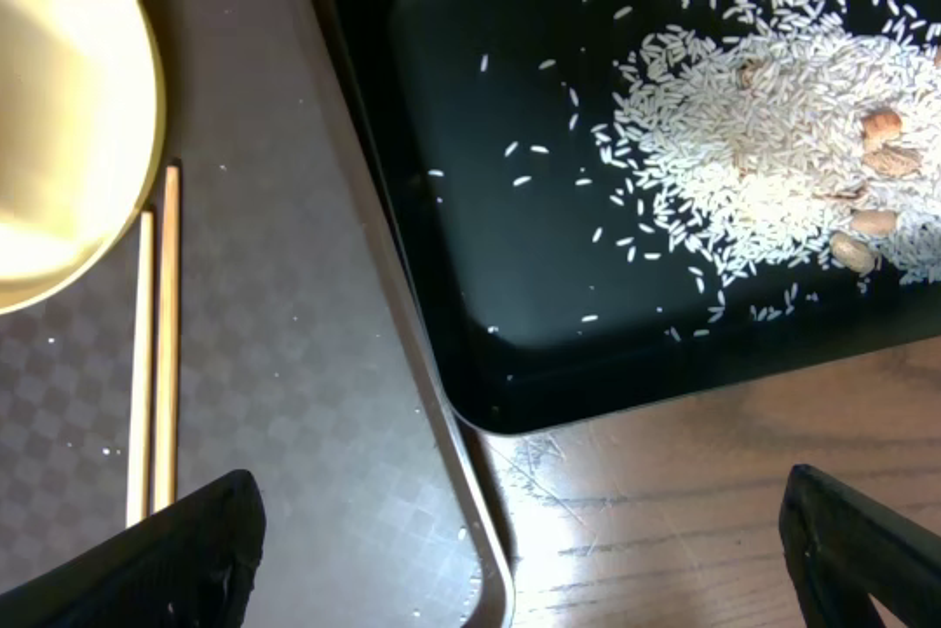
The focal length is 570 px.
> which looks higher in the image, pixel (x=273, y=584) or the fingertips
The fingertips.
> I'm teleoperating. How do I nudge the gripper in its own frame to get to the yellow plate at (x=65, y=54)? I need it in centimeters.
18.1 cm left, then 7.1 cm up, then 17.6 cm forward.
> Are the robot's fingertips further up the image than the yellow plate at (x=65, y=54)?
No.
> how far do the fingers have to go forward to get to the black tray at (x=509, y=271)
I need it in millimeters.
153 mm.
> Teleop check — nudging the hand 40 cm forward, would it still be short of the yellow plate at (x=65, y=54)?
No.
